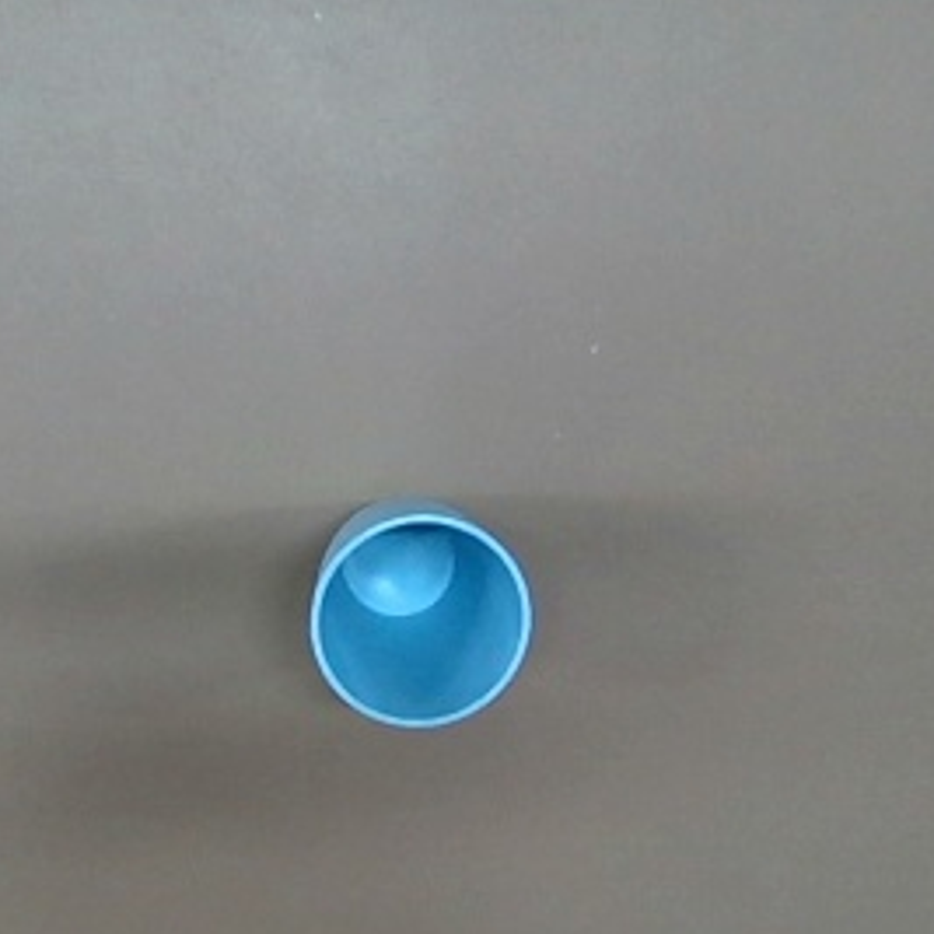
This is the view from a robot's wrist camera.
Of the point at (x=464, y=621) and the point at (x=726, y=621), the point at (x=464, y=621) is higher.
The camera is 0.553m above the table.
